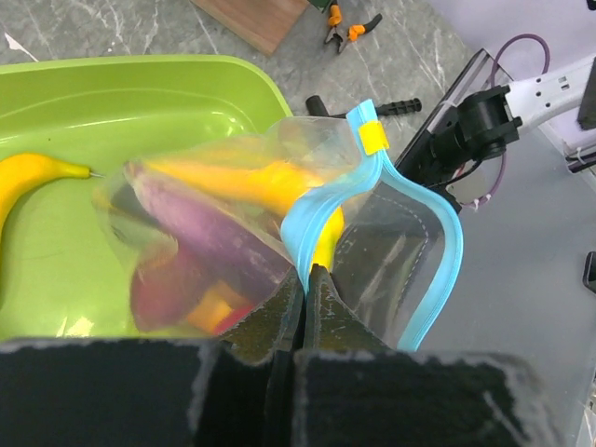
(1) Which is at less depth: the surface at column 50, row 280 or the surface at column 586, row 182?
(A) the surface at column 50, row 280 (B) the surface at column 586, row 182
Solution: A
(2) the surface at column 467, row 288 further than 100 centimeters from cam
(A) Yes (B) No
Solution: B
(3) Estimate the distance between the camera and the surface at column 436, row 101.
(A) 31.6 centimeters (B) 68.2 centimeters
Solution: B
(4) Roughly how far is the surface at column 52, row 88 from the surface at column 586, row 182 in the actual scene?
(A) 200.1 centimeters (B) 135.6 centimeters (C) 62.3 centimeters (D) 91.9 centimeters
Solution: D
(5) Depth estimate for the surface at column 260, row 82, please.
(A) 46.8 centimeters (B) 32.6 centimeters
Solution: A
(6) camera to the surface at column 52, row 88 distance pls
(A) 40.3 centimeters (B) 79.8 centimeters (C) 157.8 centimeters
Solution: A
(7) At what distance from the camera does the surface at column 583, row 265 appear?
(A) 122.9 centimeters (B) 71.2 centimeters (C) 41.3 centimeters
Solution: B
(8) Any idea how far the surface at column 436, row 101 is from the surface at column 260, row 82?
(A) 13.5 centimeters (B) 35.8 centimeters (C) 22.0 centimeters (D) 58.4 centimeters
Solution: B
